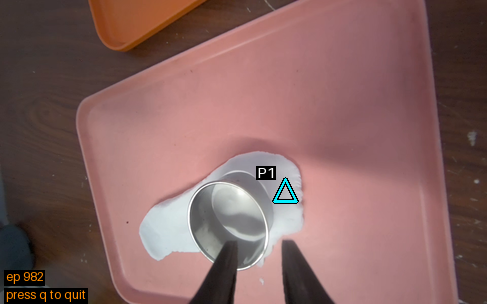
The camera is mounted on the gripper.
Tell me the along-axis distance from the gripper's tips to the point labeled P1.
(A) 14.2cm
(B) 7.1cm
(B) 7.1cm
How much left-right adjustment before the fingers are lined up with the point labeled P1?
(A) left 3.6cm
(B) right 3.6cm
(B) right 3.6cm
